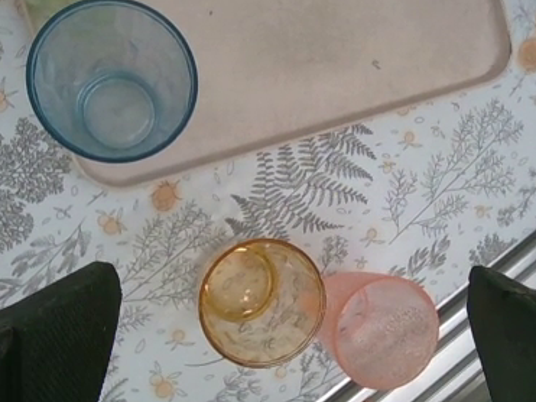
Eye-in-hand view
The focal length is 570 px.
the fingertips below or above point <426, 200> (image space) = below
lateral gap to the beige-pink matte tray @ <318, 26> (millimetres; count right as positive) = +21
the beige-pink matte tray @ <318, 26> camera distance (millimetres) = 457
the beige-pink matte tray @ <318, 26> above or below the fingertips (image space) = above
